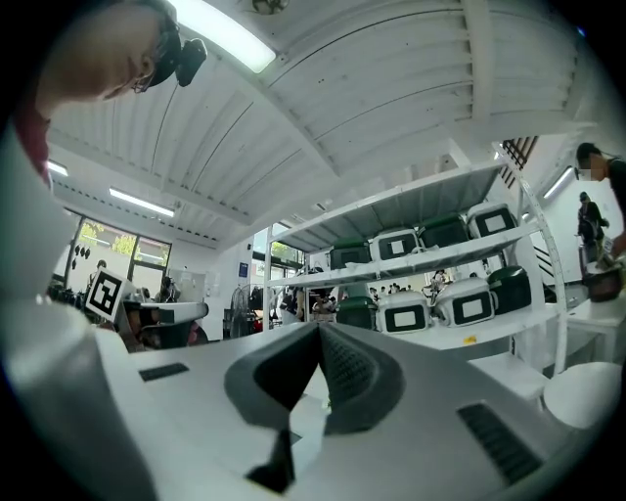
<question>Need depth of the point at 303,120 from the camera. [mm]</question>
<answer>around 1237 millimeters</answer>
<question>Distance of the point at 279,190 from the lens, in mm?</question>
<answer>around 2229 millimeters</answer>
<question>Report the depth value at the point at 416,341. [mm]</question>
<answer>around 569 millimeters</answer>
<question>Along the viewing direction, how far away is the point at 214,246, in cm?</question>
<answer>around 371 centimeters</answer>
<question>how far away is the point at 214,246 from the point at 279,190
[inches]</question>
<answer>around 114 inches</answer>
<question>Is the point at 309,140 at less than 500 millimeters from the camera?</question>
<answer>no</answer>
